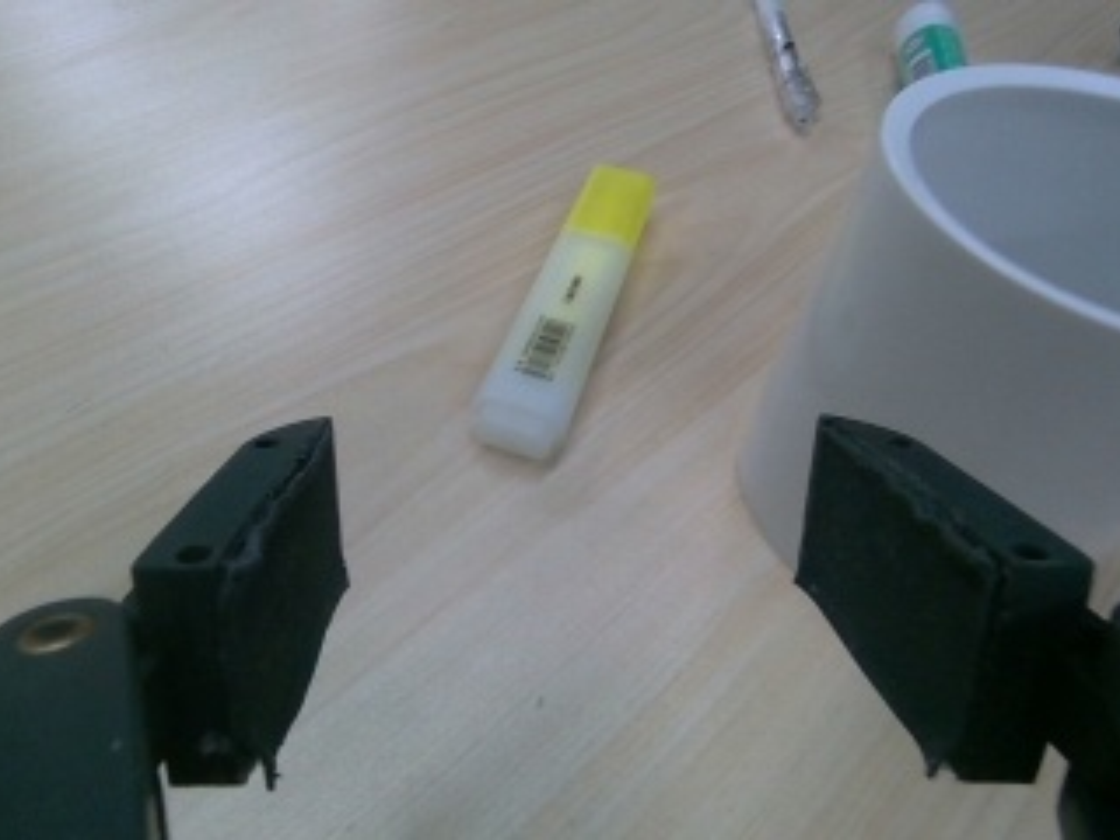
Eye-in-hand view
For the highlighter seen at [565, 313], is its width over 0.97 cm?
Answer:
Yes.
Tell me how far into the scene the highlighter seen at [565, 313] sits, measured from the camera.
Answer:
222 mm.
